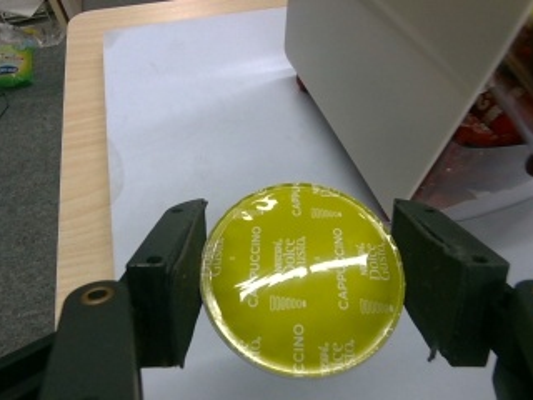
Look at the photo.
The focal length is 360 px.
Q: What depth does the camera see the yellow-green cappuccino capsule at x=302, y=279 at?
A: ~80 mm.
Q: Is the yellow-green cappuccino capsule at x=302, y=279's width bigger than 20 mm?
A: Yes.
